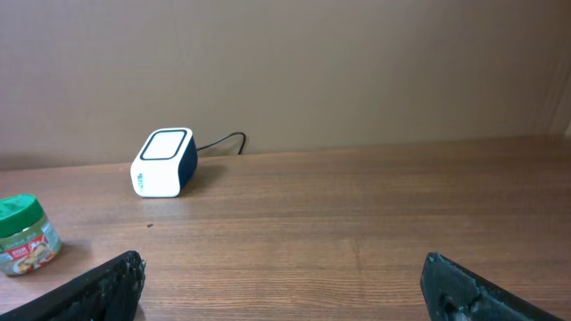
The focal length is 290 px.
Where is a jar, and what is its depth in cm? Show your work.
Pixel: (30, 244)
Edge pixels: (30, 194), (30, 270)
Apparent span = 270 − 194 = 76 px
Real span ≈ 9.6 cm
Depth = focal length × real span ÷ apparent span = 290 × 9.6 ÷ 76 = 36.6 cm
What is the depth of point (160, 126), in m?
0.64
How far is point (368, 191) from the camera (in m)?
0.47
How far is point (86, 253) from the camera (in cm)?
39.3
